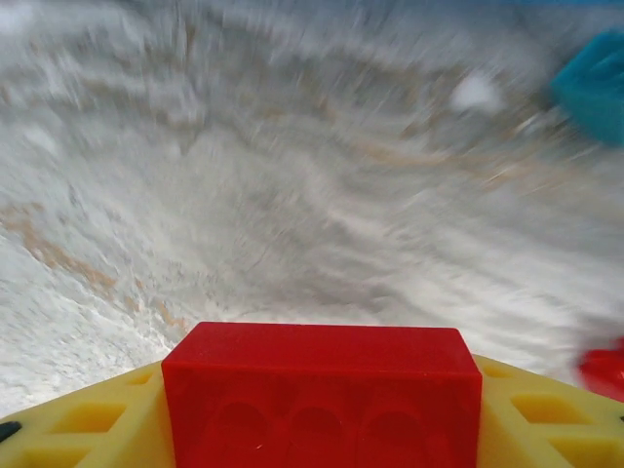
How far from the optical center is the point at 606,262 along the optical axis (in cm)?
16.3

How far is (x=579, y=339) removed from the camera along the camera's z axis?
16.2 cm

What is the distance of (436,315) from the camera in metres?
0.165

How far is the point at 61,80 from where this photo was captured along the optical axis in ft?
0.579

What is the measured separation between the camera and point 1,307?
0.173 m

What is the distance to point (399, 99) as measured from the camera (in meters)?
0.170

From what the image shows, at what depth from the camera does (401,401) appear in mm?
69

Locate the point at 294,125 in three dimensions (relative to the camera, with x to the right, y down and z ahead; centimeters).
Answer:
(-0.8, -4.9, 17.1)

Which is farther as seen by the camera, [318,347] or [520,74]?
[520,74]

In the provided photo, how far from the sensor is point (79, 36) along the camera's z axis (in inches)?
6.98

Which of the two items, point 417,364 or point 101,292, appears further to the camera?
point 101,292

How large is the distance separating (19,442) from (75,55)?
0.178 meters

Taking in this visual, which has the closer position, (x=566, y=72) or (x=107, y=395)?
(x=107, y=395)

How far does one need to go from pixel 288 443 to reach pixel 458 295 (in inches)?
4.59

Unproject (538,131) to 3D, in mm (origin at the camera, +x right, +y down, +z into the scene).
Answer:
(100, -46, 167)

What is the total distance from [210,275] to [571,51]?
7.48 inches

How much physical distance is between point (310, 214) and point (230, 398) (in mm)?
107

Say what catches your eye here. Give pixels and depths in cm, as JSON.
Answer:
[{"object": "held red brick", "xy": [323, 385], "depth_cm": 7.0}]
